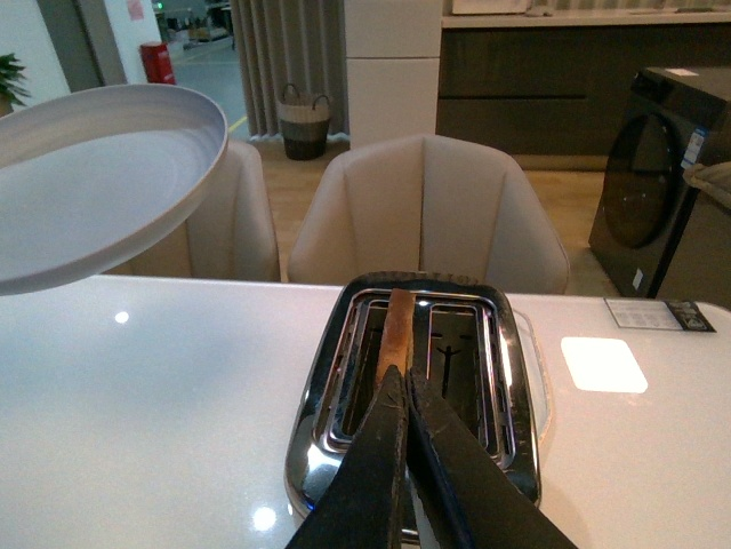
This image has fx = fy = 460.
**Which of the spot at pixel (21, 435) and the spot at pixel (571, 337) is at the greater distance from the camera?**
spot at pixel (571, 337)

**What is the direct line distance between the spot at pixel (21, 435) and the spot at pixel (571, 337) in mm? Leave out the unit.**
704

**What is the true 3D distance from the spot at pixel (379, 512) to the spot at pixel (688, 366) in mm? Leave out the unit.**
684

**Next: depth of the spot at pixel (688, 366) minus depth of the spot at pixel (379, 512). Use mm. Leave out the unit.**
532

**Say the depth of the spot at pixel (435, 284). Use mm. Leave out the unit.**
410

